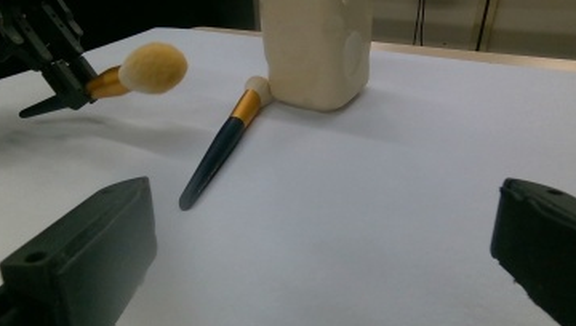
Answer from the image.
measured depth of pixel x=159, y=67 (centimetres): 26.9
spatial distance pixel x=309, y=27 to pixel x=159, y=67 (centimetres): 12.2
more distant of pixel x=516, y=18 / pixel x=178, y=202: pixel x=516, y=18
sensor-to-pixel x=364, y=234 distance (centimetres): 19.7
